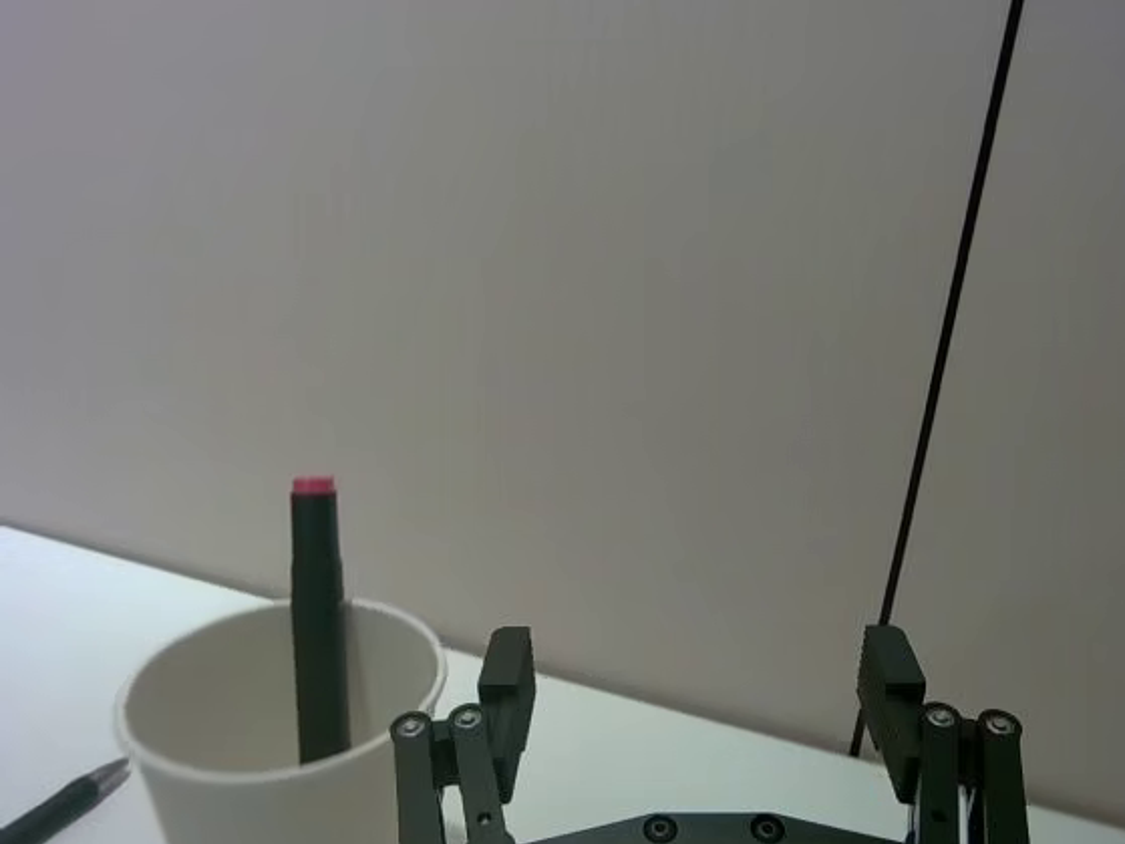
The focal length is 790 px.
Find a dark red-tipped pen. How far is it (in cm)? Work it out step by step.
Position in the image: (314, 522)
Opposite edges: (292, 620), (342, 618)
Span in pixels = √((342 - 292)² + (620 - 618)²) = 50 px
Actual span ≈ 1.6 cm
Distance from the camera = focal length · actual span / span in pixels = 790 · 1.6 / 50 = 25.3 cm
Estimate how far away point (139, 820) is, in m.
0.315
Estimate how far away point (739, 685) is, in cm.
40.3
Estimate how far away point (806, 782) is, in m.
0.372
